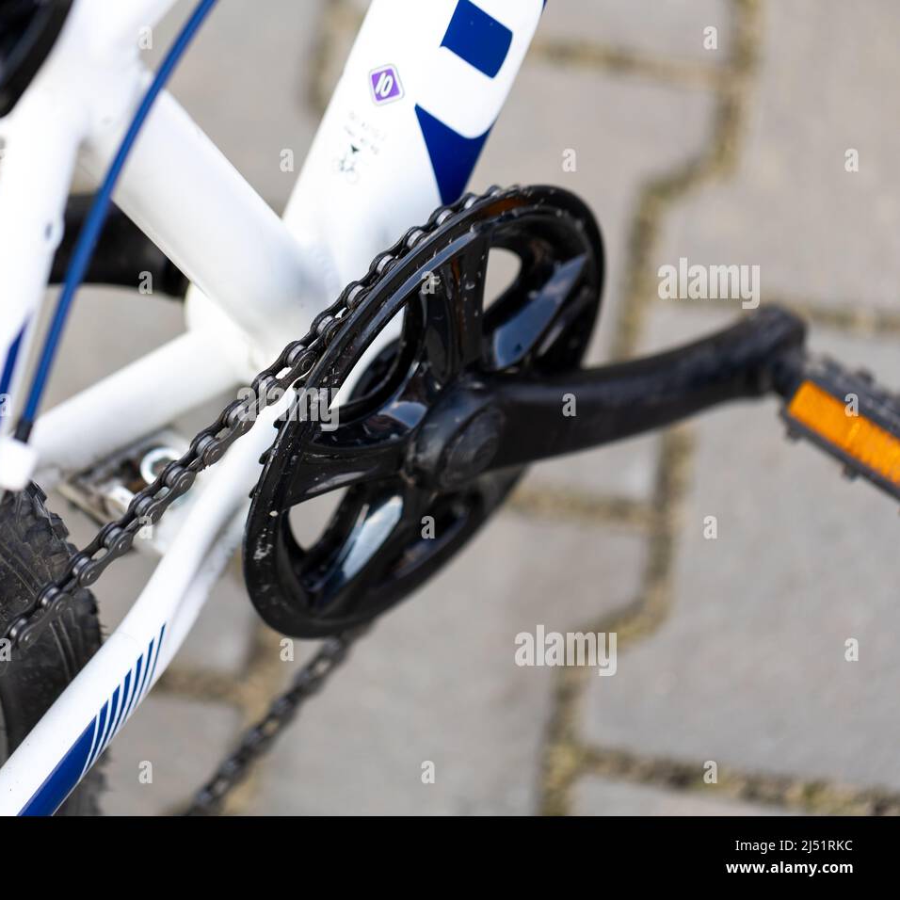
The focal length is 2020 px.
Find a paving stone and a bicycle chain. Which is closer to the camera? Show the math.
Paving stone: at (611, 188), depth ≈ 92.3 cm
Bicycle chain: at (145, 514), depth ≈ 56.5 cm
Comparison: 56.5 < 92.3
Closer to the camera: bicycle chain
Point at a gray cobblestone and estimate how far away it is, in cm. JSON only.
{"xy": [450, 683], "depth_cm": 80.2}
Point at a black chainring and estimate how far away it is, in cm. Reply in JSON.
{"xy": [401, 400], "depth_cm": 61.2}
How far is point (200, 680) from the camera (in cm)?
79.6
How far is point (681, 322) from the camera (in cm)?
88.7
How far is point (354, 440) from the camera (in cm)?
59.7
